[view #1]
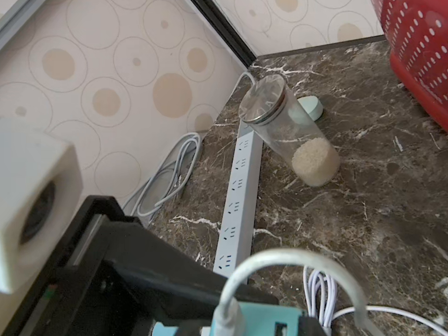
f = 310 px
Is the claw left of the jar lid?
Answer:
yes
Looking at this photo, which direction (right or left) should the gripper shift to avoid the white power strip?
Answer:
right
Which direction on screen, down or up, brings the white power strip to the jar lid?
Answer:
up
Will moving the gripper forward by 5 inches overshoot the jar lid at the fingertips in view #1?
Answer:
no
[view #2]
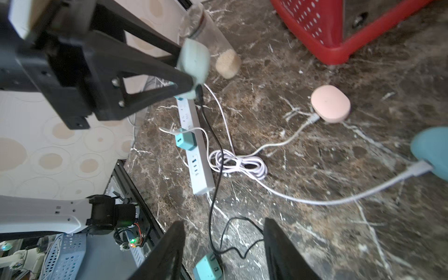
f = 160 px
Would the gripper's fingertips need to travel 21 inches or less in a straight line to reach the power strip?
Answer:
yes
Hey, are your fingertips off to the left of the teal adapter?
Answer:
no
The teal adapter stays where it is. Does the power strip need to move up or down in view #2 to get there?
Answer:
up
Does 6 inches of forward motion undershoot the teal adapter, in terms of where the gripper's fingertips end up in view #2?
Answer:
yes
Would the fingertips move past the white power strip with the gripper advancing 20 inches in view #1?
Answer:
yes
